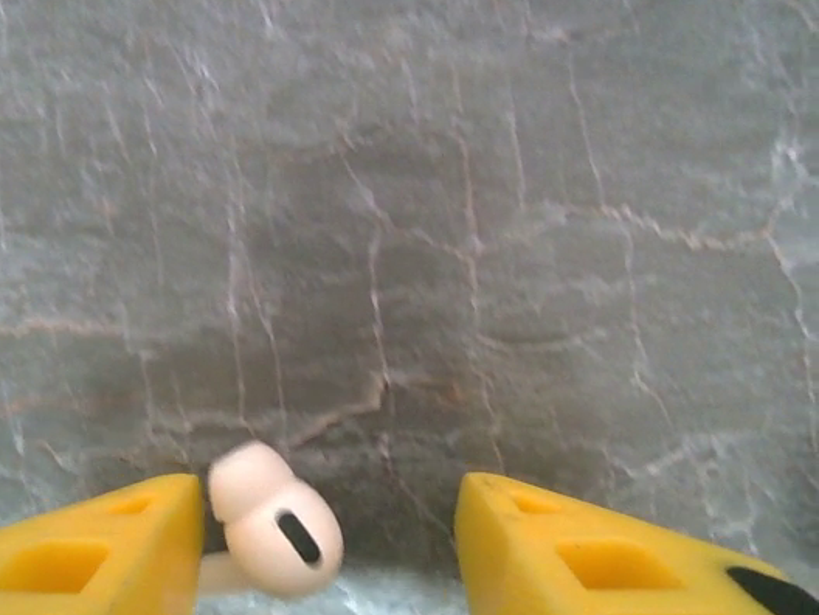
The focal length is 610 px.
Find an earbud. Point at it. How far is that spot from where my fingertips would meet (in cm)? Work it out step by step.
Where the fingertips would meet: pixel (331, 501), depth ≈ 9.3 cm
Earbud: pixel (283, 553), depth ≈ 8.4 cm
Forward = object depth - fingertip depth = 8.4 - 9.3 = -0.9 cm
Right of the fingertips ≈ -0.7 cm
Down from the fingertips ≈ 0.4 cm
Total distance = √(forward² + right² + down²) = √((-0.9)² + (-0.7)² + 0.4²) = 1.2 cm
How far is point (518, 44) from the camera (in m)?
0.083
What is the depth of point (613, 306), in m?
0.087
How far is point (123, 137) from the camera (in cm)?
9.0
